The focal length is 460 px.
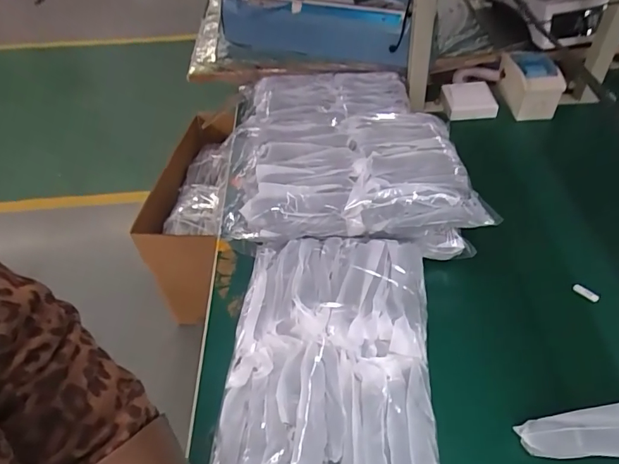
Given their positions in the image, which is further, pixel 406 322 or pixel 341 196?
pixel 341 196

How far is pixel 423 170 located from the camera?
549 millimetres

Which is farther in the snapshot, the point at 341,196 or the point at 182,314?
the point at 182,314

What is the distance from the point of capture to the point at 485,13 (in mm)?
858

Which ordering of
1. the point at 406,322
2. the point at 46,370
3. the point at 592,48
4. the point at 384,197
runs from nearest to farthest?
1. the point at 46,370
2. the point at 406,322
3. the point at 384,197
4. the point at 592,48

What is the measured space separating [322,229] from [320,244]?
2.2cm

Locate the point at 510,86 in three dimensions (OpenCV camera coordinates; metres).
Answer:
(0.365, -0.264, 0.805)

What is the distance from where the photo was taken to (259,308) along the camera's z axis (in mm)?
506

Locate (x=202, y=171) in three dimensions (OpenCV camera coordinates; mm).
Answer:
(-334, -189, 1462)

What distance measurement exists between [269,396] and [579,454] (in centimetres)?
30.3

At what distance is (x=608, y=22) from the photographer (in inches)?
28.49

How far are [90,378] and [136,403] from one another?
0.04m

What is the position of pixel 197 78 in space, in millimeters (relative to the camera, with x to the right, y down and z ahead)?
(-199, -275, 836)

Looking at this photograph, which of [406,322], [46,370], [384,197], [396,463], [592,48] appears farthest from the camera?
[592,48]

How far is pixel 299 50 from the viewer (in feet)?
2.98

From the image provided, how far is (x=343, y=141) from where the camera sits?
0.59m

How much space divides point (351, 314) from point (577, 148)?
0.52 meters

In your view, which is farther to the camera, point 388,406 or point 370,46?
point 370,46

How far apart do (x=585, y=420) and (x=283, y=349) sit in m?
0.31

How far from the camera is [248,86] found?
2.886 feet

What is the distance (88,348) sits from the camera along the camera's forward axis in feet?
1.11

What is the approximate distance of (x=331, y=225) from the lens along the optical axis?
1.808 feet

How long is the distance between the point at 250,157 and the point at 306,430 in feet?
1.12
